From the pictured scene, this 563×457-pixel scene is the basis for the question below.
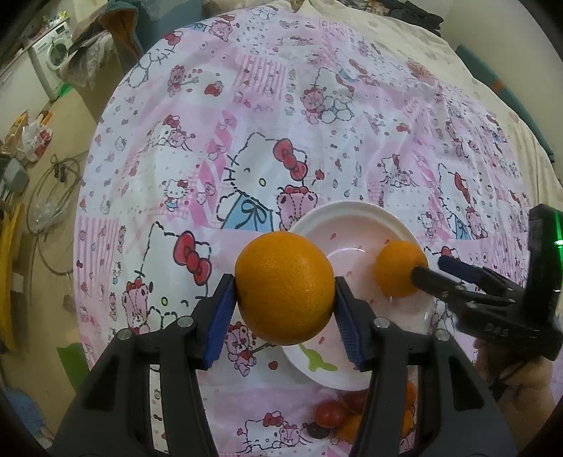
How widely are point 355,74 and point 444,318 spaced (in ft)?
1.552

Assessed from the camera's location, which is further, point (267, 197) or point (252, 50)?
point (252, 50)

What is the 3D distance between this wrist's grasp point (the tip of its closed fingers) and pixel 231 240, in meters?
0.087

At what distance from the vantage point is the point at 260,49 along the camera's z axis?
1.015 ft

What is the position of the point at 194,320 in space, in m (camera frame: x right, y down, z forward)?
(-0.035, 0.038, 0.075)

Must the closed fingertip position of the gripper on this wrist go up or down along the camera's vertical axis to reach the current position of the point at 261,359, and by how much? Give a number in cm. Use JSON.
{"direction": "down", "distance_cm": 8.9}

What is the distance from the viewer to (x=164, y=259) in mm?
166

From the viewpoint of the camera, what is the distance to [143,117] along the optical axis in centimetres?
21.9

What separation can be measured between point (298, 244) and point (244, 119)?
0.748 ft

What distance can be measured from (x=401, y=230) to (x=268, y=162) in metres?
0.177

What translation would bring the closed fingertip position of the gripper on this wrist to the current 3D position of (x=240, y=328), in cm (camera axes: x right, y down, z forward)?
(-3.8, 5.7, 4.7)

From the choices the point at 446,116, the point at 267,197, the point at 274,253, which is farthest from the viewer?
the point at 446,116

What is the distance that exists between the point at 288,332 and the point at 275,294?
0.021 m

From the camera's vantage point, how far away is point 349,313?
8.4 centimetres

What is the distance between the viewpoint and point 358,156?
0.267 metres

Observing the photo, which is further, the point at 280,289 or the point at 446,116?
the point at 446,116

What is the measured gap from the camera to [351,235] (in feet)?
0.766

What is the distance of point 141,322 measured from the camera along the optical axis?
151mm

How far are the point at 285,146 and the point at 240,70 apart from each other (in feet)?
0.556

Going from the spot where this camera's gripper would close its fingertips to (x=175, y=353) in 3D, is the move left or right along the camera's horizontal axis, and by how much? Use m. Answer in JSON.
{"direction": "left", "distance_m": 0.036}

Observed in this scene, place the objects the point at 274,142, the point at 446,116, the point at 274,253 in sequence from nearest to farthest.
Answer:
the point at 274,253 → the point at 274,142 → the point at 446,116

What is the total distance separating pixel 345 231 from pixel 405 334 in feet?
0.553

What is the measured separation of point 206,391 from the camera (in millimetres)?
138

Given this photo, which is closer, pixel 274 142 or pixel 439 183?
pixel 274 142

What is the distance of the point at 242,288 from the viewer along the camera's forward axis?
10.1 cm

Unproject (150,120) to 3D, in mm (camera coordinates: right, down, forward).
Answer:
(-173, -139, 221)

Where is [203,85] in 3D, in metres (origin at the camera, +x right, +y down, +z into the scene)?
(-0.116, -0.204, 0.253)
